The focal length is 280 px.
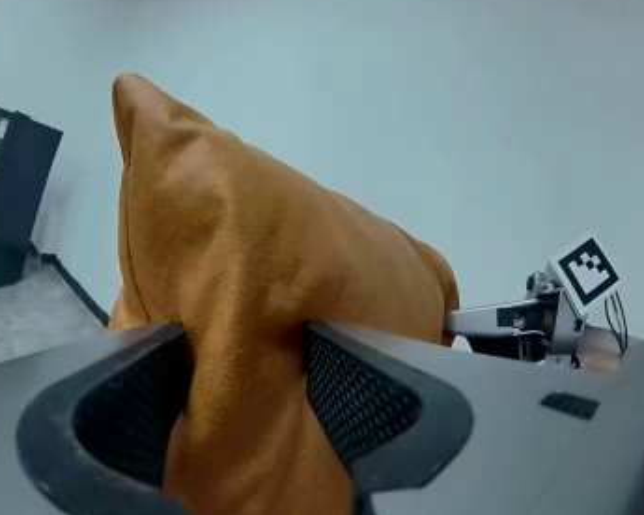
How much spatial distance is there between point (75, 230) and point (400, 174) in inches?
79.62

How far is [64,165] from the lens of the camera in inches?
57.48

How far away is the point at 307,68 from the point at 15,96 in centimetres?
194.9

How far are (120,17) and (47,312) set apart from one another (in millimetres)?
2290

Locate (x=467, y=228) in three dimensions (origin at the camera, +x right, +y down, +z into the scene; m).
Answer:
(0.497, -0.080, 0.966)

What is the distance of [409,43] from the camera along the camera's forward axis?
95.0cm

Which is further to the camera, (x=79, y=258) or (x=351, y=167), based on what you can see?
(x=79, y=258)

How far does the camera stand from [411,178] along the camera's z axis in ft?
3.280

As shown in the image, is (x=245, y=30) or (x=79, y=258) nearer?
(x=245, y=30)

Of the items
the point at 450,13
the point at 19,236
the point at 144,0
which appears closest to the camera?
the point at 450,13

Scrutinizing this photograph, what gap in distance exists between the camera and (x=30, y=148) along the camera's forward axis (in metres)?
0.897

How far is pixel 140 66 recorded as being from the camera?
1.292 metres

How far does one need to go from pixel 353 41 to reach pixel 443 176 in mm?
675

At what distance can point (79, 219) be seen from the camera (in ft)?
4.807

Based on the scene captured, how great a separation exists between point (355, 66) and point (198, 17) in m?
1.082

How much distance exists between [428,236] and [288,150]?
0.626 metres

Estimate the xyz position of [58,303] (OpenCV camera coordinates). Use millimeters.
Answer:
(-1569, 392, 1308)

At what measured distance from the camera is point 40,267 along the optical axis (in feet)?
4.657

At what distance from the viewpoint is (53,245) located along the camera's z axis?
1514 mm

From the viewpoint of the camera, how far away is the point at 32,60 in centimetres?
92.0

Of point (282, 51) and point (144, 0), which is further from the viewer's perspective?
point (144, 0)

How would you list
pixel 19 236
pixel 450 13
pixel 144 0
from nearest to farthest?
pixel 450 13
pixel 19 236
pixel 144 0

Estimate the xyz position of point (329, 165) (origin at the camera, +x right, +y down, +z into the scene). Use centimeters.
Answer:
(3.8, -35.1, 106.5)
